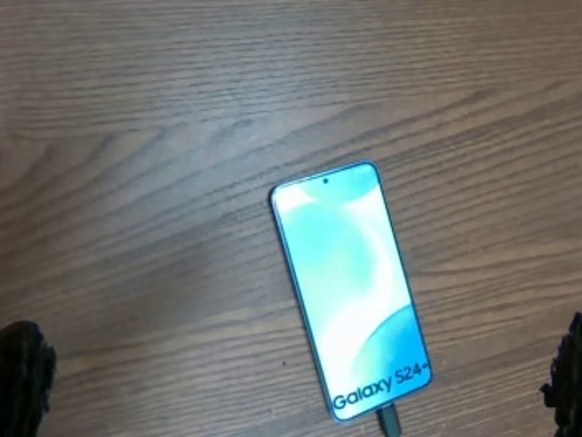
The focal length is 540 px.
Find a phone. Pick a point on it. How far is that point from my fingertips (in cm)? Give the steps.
Where the fingertips would meet: pixel (304, 353), depth ≈ 9.5 cm
Phone: pixel (329, 206), depth ≈ 35.2 cm
Forward = object depth − fingertip depth = 35.2 − 9.5 = 25.7 cm
Right of the fingertips ≈ 1.4 cm
Down from the fingertips ≈ -0.6 cm
Straight-line distance = √(forward² + right² + down²) = √(25.7² + 1.4² + (-0.6)²) = 25.7 cm
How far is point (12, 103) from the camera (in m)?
0.309
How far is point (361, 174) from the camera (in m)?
0.359
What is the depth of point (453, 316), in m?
0.382
